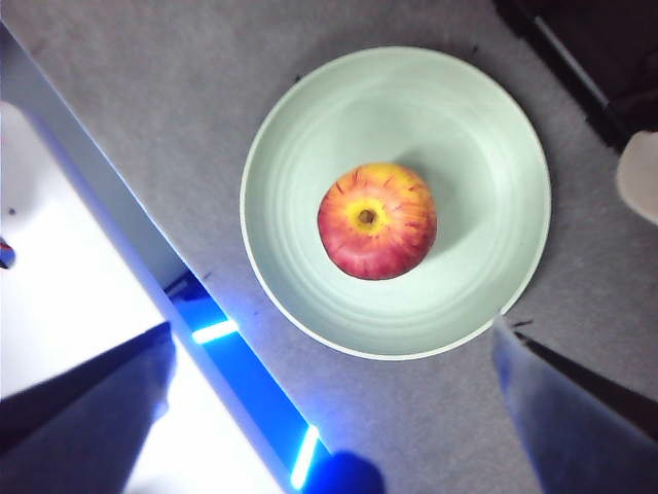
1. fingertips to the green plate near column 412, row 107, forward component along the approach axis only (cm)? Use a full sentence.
Measured along the approach axis, the fingertips are short of the green plate near column 412, row 107 by 20 centimeters.
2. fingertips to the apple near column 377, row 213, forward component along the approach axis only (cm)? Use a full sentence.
Measured along the approach axis, the fingertips are short of the apple near column 377, row 213 by 13 centimeters.
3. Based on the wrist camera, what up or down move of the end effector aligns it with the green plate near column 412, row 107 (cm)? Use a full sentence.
To bring the jaws onto the green plate near column 412, row 107 vertically in the wrist view, the gripper should travel 5 centimeters up.
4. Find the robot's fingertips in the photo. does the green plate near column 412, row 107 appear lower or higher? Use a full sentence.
In the photo, the green plate near column 412, row 107 appears higher than the robot's fingertips.
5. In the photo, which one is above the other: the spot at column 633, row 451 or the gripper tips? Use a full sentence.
In the photo, the gripper tips are above the spot at column 633, row 451.
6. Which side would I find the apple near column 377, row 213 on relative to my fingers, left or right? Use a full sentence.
With respect to the fingers, the apple near column 377, row 213 is located on the right.
